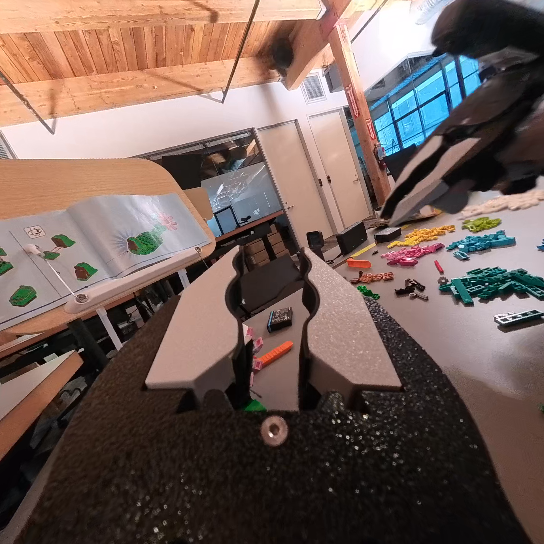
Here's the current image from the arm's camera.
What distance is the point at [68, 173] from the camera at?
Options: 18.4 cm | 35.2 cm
35.2 cm
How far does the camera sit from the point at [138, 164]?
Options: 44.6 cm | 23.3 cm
44.6 cm
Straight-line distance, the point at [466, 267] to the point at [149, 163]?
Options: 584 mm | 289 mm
584 mm
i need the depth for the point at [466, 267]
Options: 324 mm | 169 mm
324 mm
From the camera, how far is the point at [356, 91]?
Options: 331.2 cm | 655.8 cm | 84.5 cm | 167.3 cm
331.2 cm
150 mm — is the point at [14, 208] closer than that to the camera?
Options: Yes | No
No
